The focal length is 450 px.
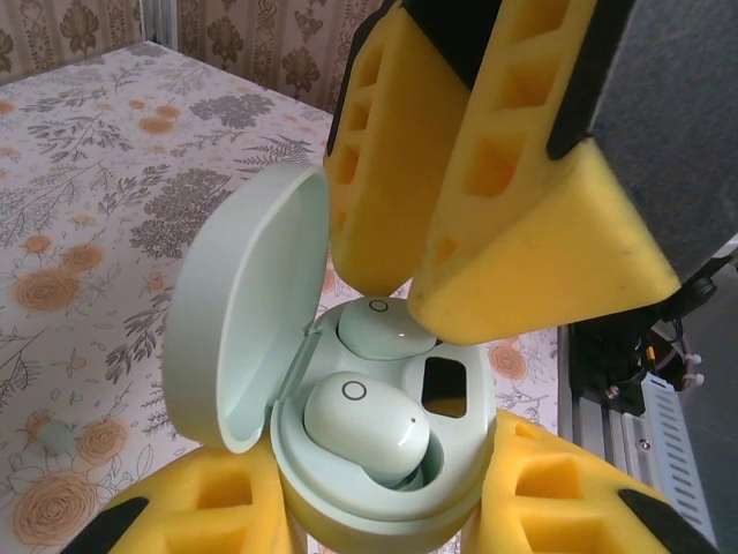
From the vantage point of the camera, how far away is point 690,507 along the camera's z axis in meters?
0.368

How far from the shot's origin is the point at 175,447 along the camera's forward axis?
11.68 inches

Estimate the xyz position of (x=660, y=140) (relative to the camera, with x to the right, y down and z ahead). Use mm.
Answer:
(36, -17, 56)

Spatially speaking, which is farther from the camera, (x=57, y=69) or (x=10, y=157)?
(x=57, y=69)

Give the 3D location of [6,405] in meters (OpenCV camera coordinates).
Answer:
(-0.236, 0.082, 0.286)

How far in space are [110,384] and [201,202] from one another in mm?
225

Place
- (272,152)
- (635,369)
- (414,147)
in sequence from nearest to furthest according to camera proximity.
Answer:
(414,147), (635,369), (272,152)

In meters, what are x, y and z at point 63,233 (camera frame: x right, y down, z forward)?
(-0.276, -0.039, 0.398)

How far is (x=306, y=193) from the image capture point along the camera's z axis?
0.284 ft

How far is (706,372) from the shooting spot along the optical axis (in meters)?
0.501

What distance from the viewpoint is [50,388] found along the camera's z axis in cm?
30.1

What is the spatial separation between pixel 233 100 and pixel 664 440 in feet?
2.193

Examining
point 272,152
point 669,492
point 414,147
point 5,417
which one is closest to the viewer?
point 414,147

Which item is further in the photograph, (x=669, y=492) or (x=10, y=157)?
(x=10, y=157)

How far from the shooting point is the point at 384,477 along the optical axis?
0.225 feet

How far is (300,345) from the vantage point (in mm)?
93

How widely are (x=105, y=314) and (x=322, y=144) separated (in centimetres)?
37.7

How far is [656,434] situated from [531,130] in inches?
18.12

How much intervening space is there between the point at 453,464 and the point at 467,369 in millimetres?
23

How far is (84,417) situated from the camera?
294 mm

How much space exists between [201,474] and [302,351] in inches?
1.15

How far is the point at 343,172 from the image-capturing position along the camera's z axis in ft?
0.367

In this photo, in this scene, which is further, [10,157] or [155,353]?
[10,157]
